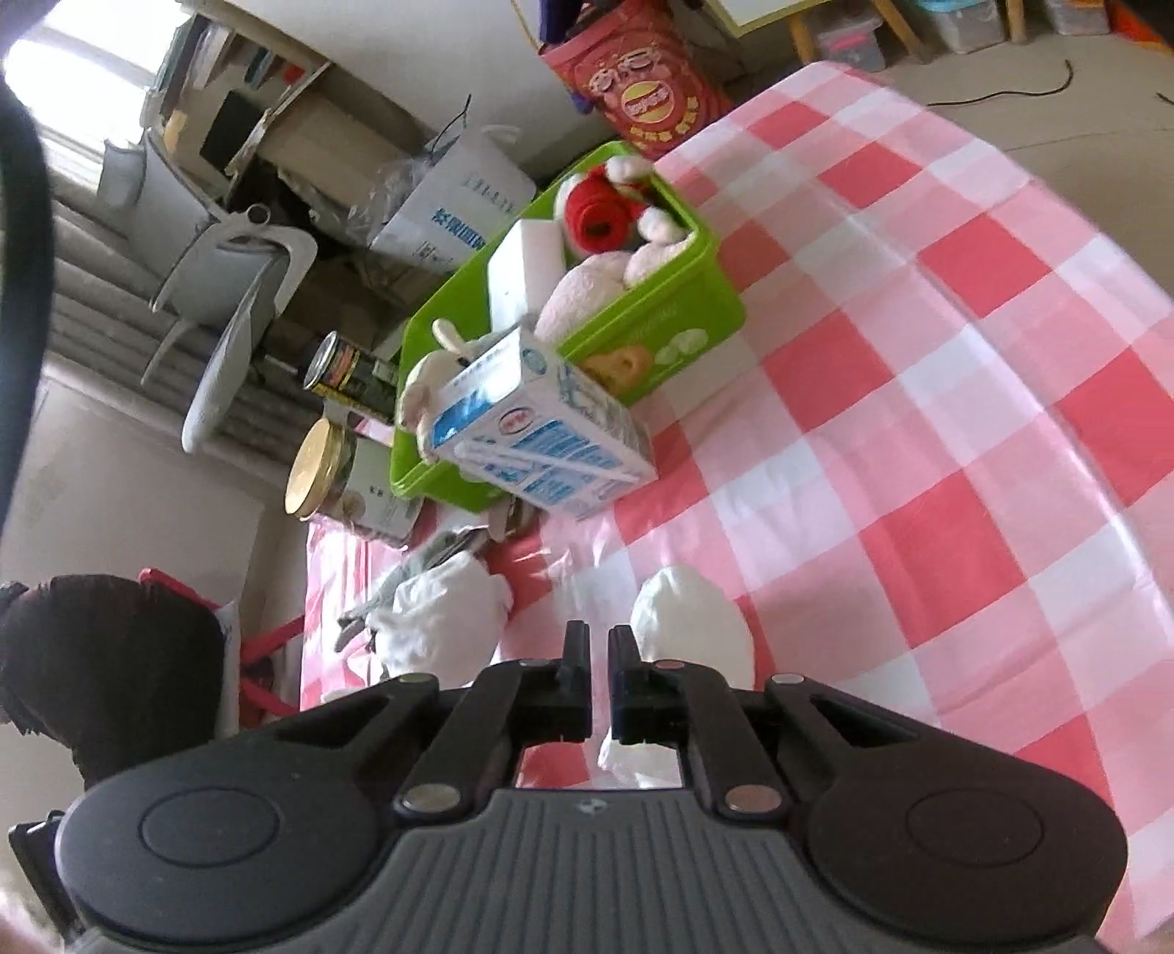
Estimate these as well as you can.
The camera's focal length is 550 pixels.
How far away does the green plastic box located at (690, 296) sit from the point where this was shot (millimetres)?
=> 270 millimetres
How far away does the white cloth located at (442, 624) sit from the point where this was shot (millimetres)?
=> 289 millimetres
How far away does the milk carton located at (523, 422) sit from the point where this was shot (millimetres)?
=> 249 millimetres
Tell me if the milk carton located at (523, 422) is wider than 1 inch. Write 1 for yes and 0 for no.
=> 1
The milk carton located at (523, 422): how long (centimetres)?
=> 10.9 centimetres
